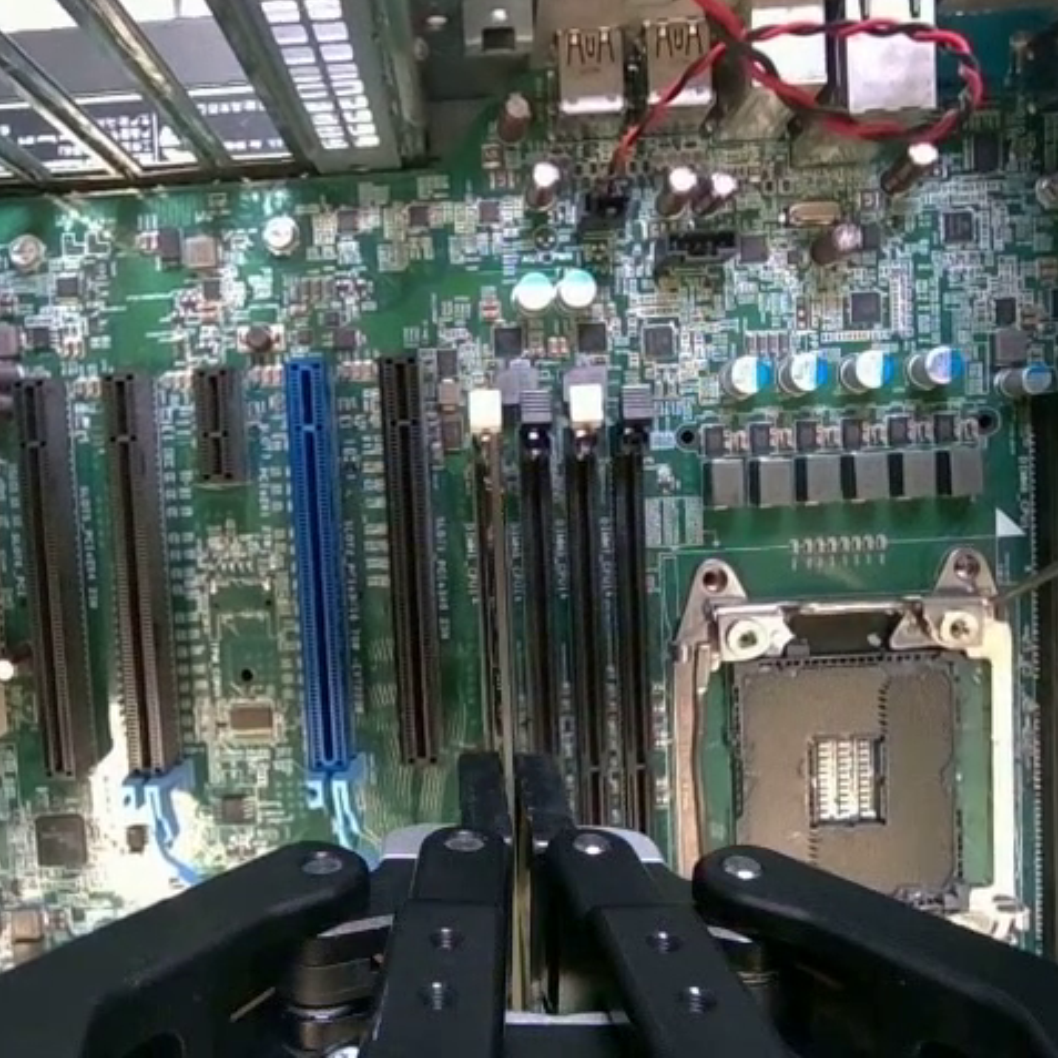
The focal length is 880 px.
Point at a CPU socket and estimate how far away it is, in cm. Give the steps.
Position in the image: (841, 759)
Edges: (671, 757), (1015, 742)
Span in the image = sqrt((1015 - 671)**2 + (757 - 742)**2) = 344 px
Real span ~ 7.9 cm
Depth = focal length * real span / span in the image = 880 * 7.9 / 344 = 20.2 cm
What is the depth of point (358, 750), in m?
0.204
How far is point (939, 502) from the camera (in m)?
0.196
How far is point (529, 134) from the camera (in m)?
0.193
